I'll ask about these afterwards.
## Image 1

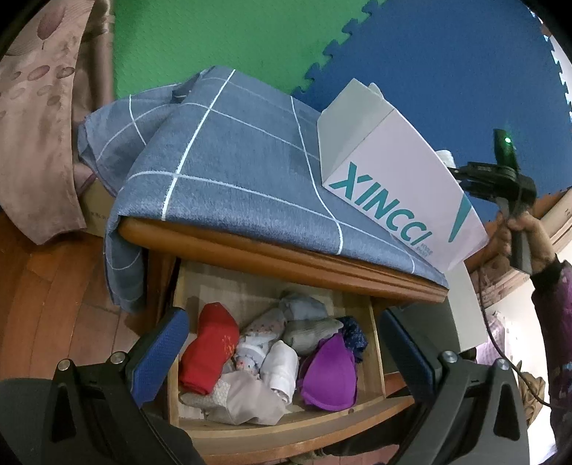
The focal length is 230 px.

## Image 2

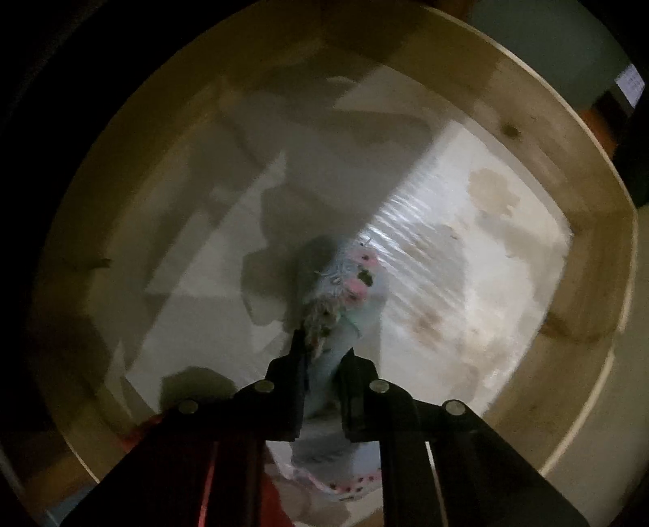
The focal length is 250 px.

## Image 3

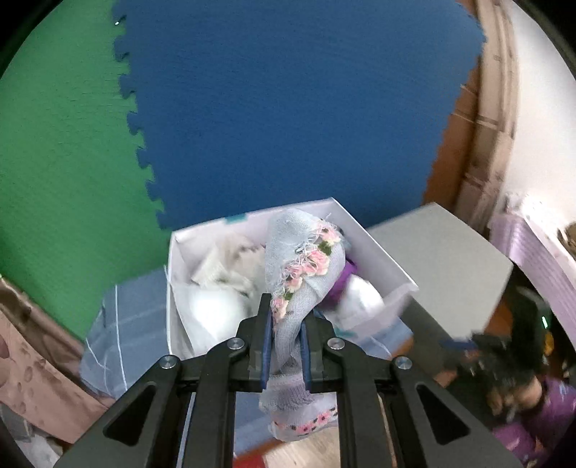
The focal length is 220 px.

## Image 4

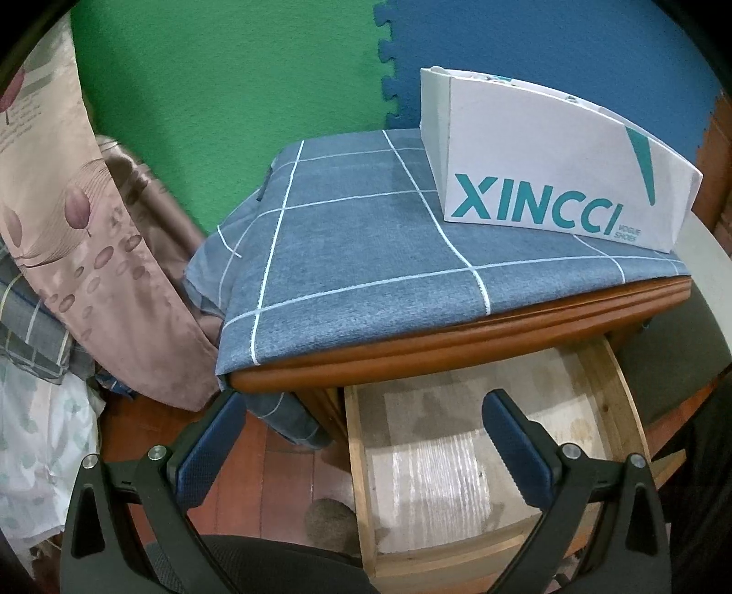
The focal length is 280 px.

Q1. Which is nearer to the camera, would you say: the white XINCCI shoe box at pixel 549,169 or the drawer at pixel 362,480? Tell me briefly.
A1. The white XINCCI shoe box is closer.

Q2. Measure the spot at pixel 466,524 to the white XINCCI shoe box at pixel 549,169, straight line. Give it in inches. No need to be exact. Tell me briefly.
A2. Roughly 15 in in a straight line.

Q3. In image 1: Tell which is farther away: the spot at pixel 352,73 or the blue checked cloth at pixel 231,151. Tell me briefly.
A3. The more distant is the spot at pixel 352,73.

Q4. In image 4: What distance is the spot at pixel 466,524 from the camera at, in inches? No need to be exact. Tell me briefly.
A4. 10 in from the camera.

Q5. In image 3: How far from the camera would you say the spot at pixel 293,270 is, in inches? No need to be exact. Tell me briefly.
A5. Its depth is about 4 in.

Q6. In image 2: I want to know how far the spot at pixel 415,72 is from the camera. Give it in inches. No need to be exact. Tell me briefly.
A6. It's roughly 6 in from the lens.

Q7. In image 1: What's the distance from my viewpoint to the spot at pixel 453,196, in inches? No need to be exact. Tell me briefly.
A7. The camera is 9 in from the spot at pixel 453,196.

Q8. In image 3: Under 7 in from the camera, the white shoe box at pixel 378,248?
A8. No.

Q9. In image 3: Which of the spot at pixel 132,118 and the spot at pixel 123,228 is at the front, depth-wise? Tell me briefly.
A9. That would be the spot at pixel 132,118.

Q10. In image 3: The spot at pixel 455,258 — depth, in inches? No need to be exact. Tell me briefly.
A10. Maybe 19 in.

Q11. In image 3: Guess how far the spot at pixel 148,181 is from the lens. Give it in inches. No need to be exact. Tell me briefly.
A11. The spot at pixel 148,181 sits about 15 in away.

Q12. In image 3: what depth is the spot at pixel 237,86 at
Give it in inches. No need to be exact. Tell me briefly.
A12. 13 in from the camera.

